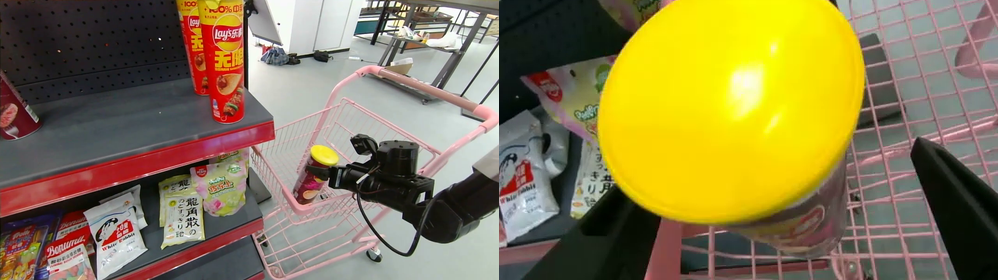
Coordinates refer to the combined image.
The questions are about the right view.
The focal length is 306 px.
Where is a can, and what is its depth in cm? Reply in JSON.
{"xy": [734, 109], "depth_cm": 6.9}
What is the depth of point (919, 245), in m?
0.741
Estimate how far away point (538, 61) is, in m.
0.527
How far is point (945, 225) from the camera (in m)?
0.098
